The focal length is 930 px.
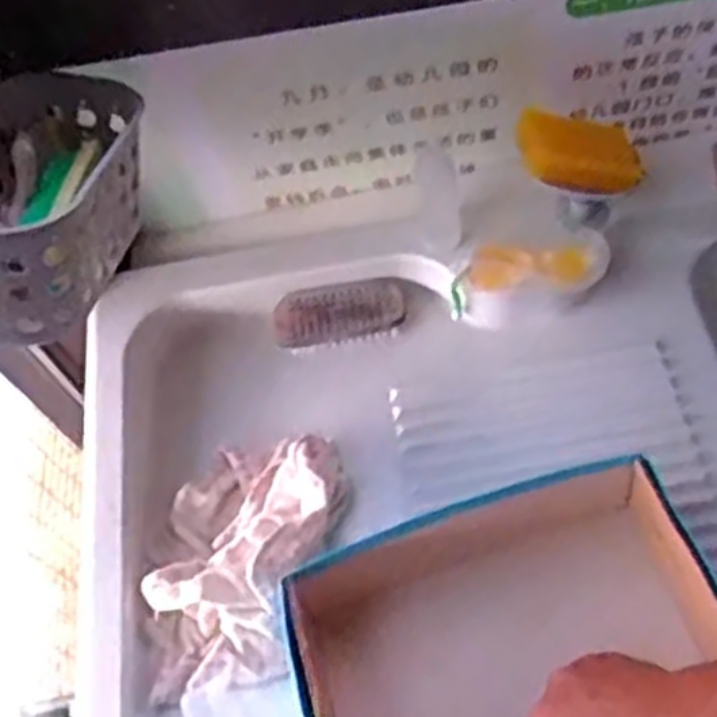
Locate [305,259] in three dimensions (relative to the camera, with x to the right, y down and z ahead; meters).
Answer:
(-0.052, -0.097, 0.908)

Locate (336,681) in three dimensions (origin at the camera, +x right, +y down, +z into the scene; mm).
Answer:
(-16, 248, 745)

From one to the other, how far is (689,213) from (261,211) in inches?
17.35

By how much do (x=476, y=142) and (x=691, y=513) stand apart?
387 mm

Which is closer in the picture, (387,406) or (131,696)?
(131,696)

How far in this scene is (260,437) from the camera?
0.845m

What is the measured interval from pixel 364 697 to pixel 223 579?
14.2 cm

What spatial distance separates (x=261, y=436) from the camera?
846mm

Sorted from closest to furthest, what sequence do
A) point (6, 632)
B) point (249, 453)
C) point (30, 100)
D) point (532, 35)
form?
point (30, 100), point (532, 35), point (249, 453), point (6, 632)

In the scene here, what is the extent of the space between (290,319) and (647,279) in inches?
13.93

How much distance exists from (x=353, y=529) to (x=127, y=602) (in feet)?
0.616

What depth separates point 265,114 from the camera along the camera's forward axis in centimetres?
81.5

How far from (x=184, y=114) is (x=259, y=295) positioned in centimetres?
18.7

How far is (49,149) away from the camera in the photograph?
702 mm

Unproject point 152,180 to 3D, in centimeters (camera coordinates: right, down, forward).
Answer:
(-19.7, -17.0, 89.3)

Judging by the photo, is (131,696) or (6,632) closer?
(131,696)

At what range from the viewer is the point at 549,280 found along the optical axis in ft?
2.745

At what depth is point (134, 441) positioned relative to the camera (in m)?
0.818

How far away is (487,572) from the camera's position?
2.411ft

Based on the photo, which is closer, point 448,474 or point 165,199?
point 448,474

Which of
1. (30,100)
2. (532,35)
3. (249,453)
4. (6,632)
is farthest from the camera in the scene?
(6,632)

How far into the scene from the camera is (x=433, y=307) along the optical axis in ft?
2.936

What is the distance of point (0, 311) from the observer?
1.989 feet
